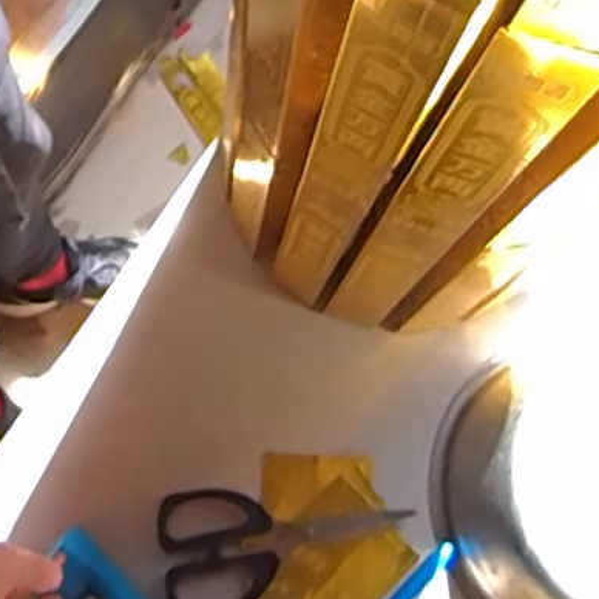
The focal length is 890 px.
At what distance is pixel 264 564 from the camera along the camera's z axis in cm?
68.9

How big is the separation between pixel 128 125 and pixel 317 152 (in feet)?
3.030

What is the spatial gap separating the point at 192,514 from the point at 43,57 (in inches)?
24.28

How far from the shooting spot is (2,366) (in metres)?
1.206

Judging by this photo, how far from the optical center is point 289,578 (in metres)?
0.686

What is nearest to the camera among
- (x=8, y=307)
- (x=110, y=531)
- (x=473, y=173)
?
(x=473, y=173)

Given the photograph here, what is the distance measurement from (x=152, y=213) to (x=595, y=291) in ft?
2.320

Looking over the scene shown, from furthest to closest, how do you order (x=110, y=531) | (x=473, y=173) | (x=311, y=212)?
1. (x=110, y=531)
2. (x=311, y=212)
3. (x=473, y=173)

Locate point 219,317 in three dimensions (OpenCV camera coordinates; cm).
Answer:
(-6.7, 1.4, 74.7)

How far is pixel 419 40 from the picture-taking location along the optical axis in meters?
0.330

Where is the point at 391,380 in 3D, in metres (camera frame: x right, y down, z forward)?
(0.072, 0.063, 0.735)

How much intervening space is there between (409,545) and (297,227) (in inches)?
10.43

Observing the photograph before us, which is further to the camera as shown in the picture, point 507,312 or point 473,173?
point 507,312

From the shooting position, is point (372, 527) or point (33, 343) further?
point (33, 343)

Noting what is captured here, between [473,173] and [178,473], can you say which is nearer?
[473,173]

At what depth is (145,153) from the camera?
132.5 centimetres

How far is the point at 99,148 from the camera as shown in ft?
4.308

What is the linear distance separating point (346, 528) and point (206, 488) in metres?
0.110

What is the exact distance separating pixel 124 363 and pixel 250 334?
10.8cm

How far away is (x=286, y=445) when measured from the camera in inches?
28.37

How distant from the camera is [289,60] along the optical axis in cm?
42.2

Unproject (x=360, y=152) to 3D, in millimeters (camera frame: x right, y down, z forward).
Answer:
(31, -75, 449)

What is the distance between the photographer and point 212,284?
75.1 cm
